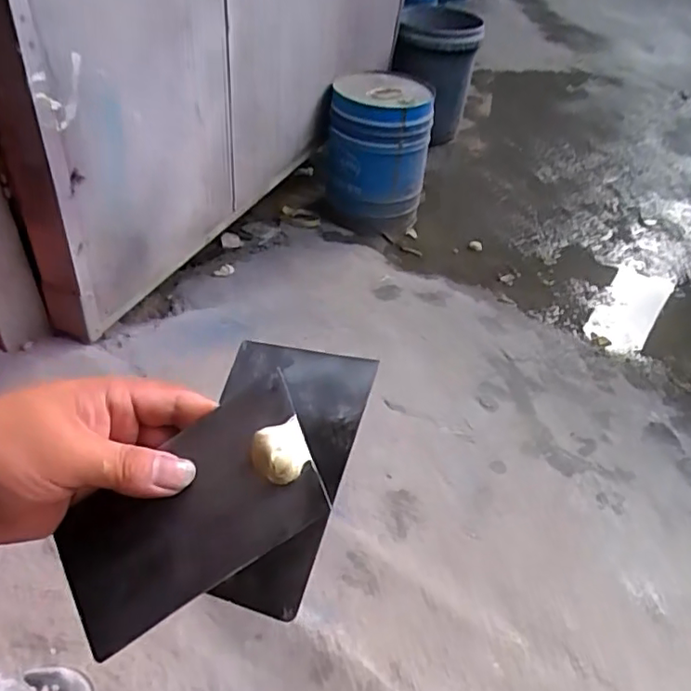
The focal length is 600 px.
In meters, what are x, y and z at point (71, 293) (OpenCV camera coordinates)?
(-0.435, -0.082, 0.958)

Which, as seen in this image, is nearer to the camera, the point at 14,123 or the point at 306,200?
the point at 14,123

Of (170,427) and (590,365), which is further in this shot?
(590,365)

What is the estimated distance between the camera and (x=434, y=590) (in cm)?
75.4

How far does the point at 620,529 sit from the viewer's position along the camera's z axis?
2.948 feet

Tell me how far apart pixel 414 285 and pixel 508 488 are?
2.266ft

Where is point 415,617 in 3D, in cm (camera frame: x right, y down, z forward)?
(8.4, 32.5, 72.3)

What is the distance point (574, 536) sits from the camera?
86.0 centimetres

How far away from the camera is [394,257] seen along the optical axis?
158.8 cm

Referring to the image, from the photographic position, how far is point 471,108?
233.3 centimetres

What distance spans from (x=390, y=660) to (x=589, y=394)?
2.484ft

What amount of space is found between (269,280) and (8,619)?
927 mm

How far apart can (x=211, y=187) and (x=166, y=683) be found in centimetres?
88.6

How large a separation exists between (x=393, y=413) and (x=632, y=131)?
2005 millimetres

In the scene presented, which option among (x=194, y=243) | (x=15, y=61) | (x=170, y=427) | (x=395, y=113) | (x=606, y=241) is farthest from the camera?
(x=606, y=241)

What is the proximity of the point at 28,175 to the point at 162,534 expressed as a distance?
716 millimetres

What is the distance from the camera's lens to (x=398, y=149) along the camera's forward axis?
5.043 feet

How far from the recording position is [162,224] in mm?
1138

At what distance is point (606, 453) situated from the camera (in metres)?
1.054

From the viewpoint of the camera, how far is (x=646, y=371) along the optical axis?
4.424ft

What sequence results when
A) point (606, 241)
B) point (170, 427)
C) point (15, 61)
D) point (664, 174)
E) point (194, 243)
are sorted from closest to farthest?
1. point (170, 427)
2. point (15, 61)
3. point (194, 243)
4. point (606, 241)
5. point (664, 174)

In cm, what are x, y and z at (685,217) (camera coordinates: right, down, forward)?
(107.8, -40.5, 191.6)

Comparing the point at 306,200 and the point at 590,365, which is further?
the point at 306,200
